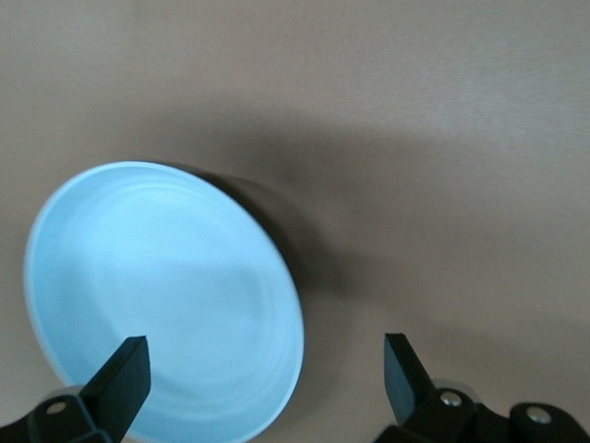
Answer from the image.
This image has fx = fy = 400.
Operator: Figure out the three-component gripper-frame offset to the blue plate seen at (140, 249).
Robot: 9.2 centimetres left, 1.1 centimetres up and 11.1 centimetres forward
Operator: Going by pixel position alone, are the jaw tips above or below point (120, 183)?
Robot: below
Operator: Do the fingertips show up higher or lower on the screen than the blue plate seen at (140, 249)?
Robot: lower
